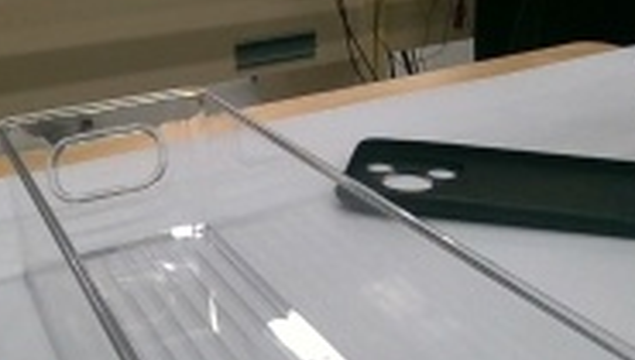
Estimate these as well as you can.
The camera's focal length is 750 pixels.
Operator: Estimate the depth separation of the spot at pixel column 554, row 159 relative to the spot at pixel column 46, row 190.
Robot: 3.6 inches
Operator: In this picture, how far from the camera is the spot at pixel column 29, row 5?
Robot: 54.6 inches
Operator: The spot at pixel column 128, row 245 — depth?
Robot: 14.1 inches
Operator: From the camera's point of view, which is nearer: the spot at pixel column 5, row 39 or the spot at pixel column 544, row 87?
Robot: The spot at pixel column 544, row 87
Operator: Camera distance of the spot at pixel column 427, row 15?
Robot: 75.1 inches
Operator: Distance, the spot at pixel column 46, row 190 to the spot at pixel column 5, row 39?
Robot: 46.3 inches
